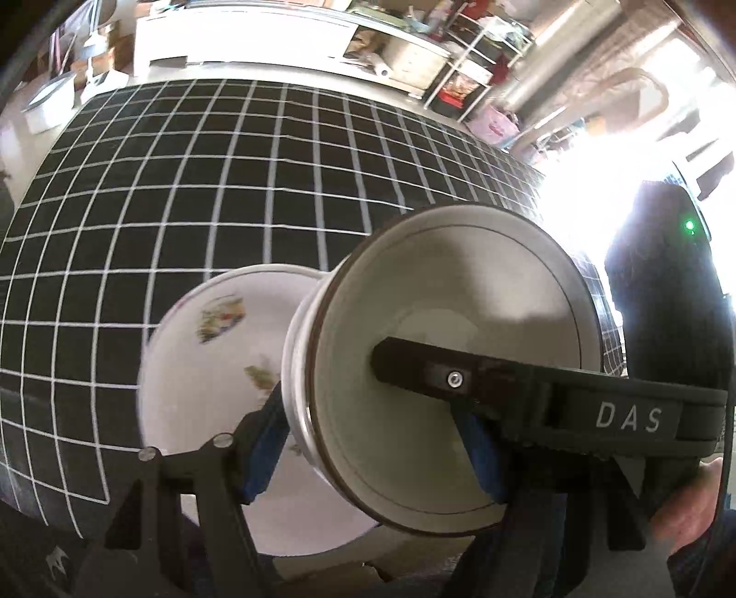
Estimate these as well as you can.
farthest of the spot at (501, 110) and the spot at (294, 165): spot at (501, 110)
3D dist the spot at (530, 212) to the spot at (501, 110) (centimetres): 164.5
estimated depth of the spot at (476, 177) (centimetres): 41.0
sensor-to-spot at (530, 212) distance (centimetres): 46.3
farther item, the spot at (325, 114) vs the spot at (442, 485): spot at (325, 114)
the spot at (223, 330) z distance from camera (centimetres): 15.2
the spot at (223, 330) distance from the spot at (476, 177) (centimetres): 43.4
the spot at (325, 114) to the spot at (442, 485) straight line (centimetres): 41.3
